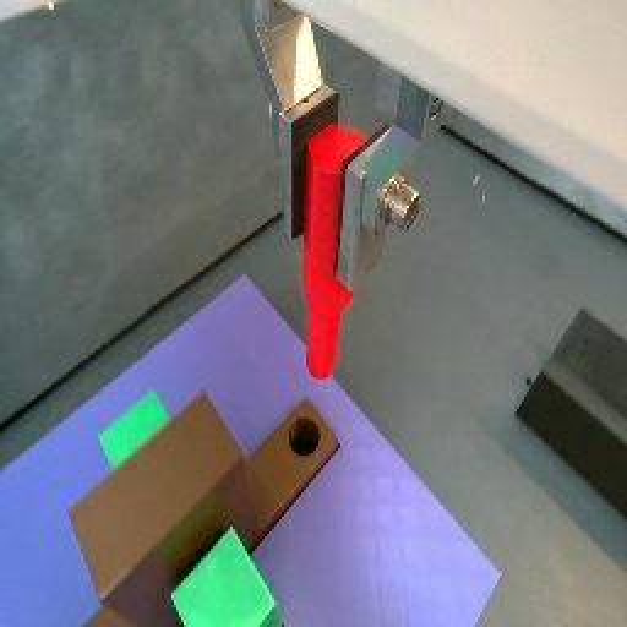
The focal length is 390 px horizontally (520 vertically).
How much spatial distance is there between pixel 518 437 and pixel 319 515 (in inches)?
7.05

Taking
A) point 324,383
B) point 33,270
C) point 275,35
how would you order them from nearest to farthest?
point 275,35
point 324,383
point 33,270

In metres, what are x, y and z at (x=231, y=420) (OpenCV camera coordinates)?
(-0.048, 0.050, 0.247)

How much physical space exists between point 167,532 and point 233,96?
0.346 m

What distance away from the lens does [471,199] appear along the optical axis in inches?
17.61

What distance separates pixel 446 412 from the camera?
311mm

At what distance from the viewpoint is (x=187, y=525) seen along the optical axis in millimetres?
144

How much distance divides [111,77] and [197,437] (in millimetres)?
298

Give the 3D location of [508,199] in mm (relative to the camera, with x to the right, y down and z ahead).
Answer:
(237, -103, 447)

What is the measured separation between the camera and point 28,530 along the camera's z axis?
21.3 cm

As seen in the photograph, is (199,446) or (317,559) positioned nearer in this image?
(199,446)

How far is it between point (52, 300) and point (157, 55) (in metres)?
0.193

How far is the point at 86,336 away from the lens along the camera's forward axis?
0.330 meters

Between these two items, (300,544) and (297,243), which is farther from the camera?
(297,243)

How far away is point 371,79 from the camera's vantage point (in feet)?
1.598

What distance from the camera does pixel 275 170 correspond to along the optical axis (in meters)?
0.420

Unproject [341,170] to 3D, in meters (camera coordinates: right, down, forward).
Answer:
(0.011, -0.035, 0.122)

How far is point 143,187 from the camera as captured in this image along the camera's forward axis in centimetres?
35.2

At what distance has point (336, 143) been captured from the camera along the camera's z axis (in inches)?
5.17

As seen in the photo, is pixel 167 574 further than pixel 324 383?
No

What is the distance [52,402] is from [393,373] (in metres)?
0.286

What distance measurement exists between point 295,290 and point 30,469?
0.231 meters

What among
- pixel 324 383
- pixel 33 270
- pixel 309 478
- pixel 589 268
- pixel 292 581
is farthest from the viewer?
pixel 589 268
